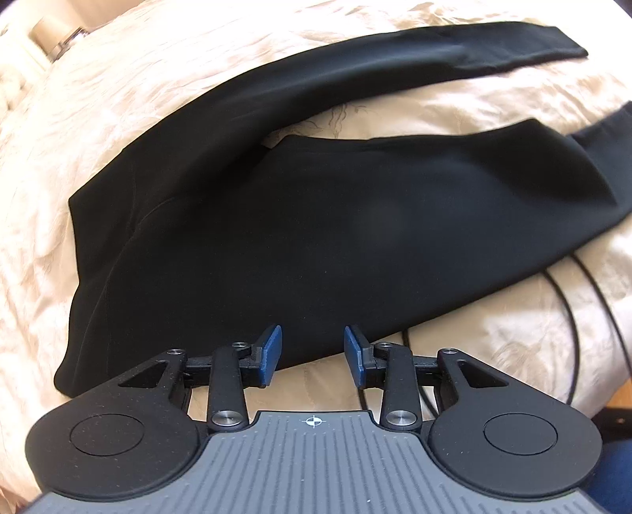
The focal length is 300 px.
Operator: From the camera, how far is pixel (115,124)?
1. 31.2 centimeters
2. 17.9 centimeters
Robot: 1
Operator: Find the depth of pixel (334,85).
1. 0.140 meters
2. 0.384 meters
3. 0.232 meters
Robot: 3
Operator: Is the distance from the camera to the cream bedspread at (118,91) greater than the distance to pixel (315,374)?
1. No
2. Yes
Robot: 2
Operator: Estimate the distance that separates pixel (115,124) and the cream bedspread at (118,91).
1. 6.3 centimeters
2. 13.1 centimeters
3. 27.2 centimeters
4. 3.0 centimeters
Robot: 2
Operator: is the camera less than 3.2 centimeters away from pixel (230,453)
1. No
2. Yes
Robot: 1
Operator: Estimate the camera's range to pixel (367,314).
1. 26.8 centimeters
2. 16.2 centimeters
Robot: 2
